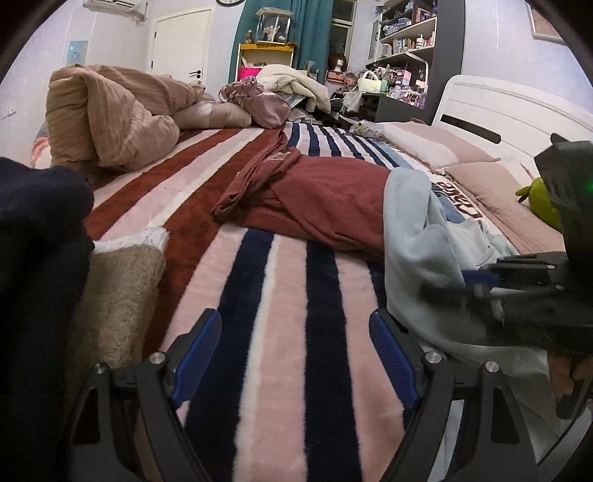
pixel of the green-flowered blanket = Not in frame.
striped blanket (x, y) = x=289, y=297
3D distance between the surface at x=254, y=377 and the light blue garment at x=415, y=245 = 6 in.
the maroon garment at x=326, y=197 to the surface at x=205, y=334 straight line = 8 in.
